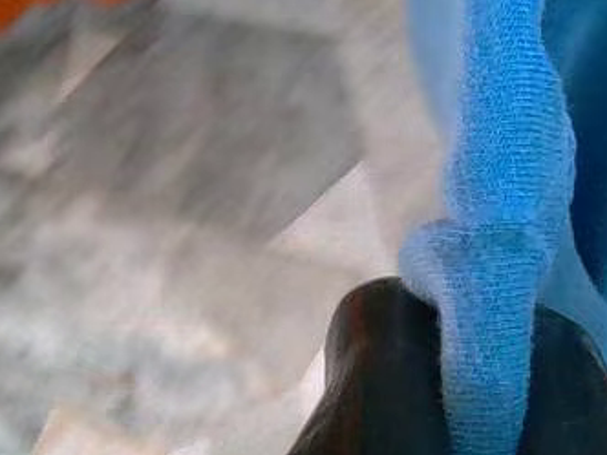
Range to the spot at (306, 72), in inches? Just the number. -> 38.6
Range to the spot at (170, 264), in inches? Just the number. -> 39.0
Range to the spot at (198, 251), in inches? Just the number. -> 38.5
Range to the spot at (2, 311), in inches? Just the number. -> 43.2
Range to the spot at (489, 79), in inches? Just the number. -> 3.0
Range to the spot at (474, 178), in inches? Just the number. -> 2.8
